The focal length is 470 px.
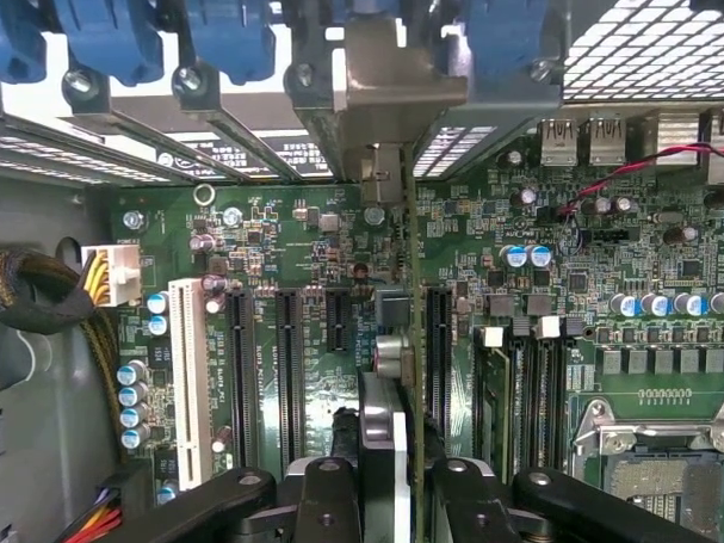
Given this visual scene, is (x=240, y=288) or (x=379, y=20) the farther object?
(x=240, y=288)

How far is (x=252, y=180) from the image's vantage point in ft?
0.62

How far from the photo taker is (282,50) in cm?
8.0

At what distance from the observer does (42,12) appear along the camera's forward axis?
3.06 inches

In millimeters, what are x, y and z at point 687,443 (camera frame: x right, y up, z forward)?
(136, -72, 195)

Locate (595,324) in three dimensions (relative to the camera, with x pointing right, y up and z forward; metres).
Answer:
(0.097, -0.022, 0.194)

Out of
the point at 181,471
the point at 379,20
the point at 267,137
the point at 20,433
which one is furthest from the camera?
the point at 181,471

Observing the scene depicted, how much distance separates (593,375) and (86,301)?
0.645 feet

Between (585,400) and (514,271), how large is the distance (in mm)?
63

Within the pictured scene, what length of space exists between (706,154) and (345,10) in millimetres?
148

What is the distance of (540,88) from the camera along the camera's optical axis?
0.270 ft

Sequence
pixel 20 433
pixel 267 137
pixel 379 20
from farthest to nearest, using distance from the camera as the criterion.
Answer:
1. pixel 20 433
2. pixel 267 137
3. pixel 379 20

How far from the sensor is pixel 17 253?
14.3 centimetres

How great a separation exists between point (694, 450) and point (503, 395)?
99 mm

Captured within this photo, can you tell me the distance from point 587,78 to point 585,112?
0.03 metres

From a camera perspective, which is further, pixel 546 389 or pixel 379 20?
pixel 546 389

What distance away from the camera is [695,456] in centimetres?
19.4

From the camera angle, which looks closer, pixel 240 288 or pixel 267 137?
pixel 267 137

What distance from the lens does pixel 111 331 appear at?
19.2cm

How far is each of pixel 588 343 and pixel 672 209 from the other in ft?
0.21

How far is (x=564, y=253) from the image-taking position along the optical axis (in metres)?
0.19

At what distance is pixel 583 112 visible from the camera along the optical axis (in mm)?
162

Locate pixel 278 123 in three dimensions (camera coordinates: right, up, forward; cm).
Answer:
(-1.8, 3.2, 10.2)
